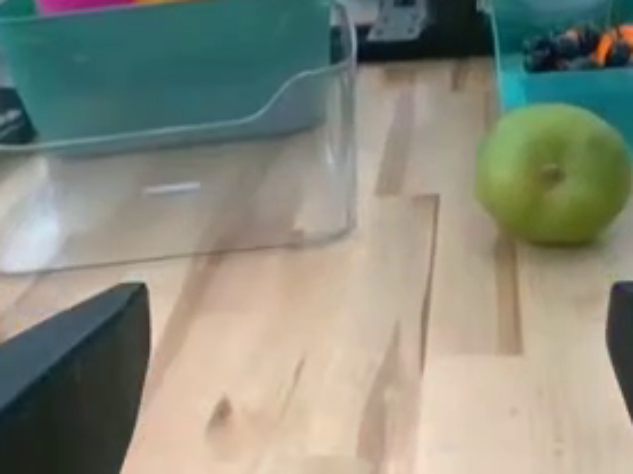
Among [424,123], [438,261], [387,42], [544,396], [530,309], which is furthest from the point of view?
[387,42]

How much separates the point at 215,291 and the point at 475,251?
0.144 meters

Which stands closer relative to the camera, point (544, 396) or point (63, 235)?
point (544, 396)

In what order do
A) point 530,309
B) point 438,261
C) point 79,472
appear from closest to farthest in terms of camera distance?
point 79,472
point 530,309
point 438,261

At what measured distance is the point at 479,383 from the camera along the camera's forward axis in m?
0.323

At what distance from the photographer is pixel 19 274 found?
0.451 meters

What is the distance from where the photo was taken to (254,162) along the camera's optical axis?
16.40 inches

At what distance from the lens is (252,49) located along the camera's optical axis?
54.5cm

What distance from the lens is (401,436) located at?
304 mm

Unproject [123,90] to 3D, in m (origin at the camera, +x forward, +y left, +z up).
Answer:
(0.561, 0.147, 0.112)

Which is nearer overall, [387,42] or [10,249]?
[10,249]

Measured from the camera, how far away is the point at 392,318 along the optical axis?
370mm

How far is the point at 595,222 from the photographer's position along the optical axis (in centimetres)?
38.6

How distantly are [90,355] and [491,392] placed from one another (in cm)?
25.8

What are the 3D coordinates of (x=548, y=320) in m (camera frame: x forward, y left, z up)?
(0.354, -0.109, -0.039)

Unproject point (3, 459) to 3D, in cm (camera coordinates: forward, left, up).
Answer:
(6.8, 2.8, -2.0)

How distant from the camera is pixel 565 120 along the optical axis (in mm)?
385

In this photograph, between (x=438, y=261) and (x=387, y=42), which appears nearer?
(x=438, y=261)

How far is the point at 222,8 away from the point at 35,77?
0.503 ft

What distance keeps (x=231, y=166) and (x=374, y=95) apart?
262 millimetres

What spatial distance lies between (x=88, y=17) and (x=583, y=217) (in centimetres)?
36.3

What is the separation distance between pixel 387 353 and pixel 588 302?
10.1 centimetres

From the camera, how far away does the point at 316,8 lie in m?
0.537
